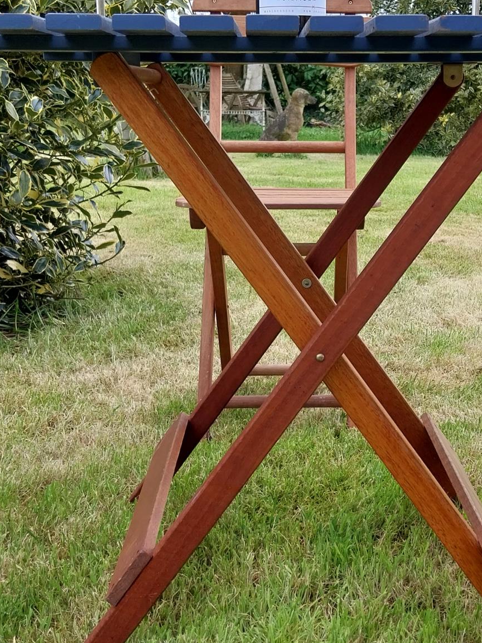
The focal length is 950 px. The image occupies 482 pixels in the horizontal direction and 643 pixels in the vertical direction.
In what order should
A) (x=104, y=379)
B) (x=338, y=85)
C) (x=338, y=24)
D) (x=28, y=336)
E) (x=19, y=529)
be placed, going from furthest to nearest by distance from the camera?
(x=338, y=85)
(x=28, y=336)
(x=104, y=379)
(x=19, y=529)
(x=338, y=24)

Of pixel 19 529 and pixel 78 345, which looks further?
pixel 78 345

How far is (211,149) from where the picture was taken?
1.70 meters

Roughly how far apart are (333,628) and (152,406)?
4.25 feet

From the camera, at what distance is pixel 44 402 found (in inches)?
108

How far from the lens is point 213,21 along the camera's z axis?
128cm

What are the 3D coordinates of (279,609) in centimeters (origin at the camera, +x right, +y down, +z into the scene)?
(7, 47, 156)

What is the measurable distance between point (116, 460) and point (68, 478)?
135 mm

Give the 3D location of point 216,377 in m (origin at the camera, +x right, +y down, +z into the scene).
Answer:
(-0.07, 0.17, 2.91)

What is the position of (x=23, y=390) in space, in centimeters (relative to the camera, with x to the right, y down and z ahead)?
(-63, 20, 286)

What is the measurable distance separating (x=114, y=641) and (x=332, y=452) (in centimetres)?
94

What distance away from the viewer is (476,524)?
5.15 feet

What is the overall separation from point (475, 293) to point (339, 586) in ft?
8.50

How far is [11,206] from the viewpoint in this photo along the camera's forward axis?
335cm

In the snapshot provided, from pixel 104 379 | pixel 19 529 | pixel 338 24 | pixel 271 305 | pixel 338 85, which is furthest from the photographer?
pixel 338 85

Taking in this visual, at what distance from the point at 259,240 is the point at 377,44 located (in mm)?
351

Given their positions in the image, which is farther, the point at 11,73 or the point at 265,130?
the point at 265,130

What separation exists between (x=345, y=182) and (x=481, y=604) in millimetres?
1638

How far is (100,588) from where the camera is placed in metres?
1.68

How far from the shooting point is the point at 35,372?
304 cm

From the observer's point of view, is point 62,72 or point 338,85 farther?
point 338,85

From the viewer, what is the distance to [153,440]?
8.02ft

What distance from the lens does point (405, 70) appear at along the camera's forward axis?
442 inches
